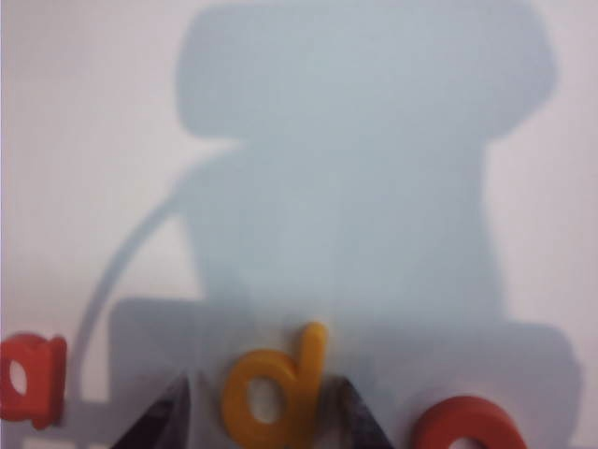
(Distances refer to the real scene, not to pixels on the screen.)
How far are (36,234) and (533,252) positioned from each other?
11.5cm

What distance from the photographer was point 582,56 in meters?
0.085

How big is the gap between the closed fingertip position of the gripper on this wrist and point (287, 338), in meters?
0.012

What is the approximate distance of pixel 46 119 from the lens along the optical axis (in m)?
0.100

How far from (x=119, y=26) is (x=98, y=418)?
9.5cm

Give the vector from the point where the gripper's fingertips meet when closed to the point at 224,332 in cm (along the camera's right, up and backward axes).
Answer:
(-1.0, 1.1, -0.6)

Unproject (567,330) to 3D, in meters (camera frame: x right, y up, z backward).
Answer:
(0.057, -0.023, -0.092)

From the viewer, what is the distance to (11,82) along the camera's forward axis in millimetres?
100

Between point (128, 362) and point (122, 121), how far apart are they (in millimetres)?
58

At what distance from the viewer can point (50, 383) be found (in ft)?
0.349

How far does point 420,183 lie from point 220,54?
0.052m

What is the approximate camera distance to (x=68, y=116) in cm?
9.9

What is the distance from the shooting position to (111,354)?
4.17 inches

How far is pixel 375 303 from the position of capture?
0.096m

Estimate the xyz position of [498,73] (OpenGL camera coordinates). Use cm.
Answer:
(4.0, 3.0, -8.7)

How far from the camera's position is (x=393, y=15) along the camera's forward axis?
8.8 centimetres

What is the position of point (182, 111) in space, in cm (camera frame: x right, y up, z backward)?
(-2.7, 2.5, -9.6)

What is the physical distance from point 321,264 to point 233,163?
1.20 inches

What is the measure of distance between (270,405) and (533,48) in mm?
97

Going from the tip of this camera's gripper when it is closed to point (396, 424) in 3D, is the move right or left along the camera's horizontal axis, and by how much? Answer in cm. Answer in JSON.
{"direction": "right", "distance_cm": 3.0}

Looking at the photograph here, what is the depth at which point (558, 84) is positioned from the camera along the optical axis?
0.282 ft
